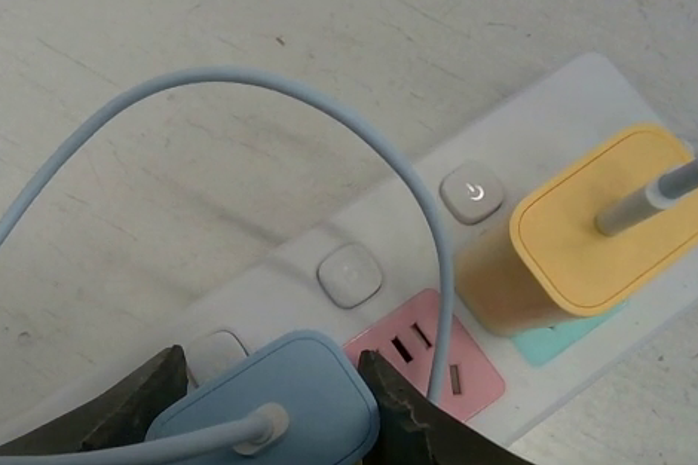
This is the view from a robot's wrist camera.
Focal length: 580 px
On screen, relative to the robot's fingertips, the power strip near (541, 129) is higher.
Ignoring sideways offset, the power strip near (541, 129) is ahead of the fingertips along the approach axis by 6.2 centimetres.
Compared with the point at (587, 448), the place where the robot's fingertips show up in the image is higher.
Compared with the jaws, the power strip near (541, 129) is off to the right.
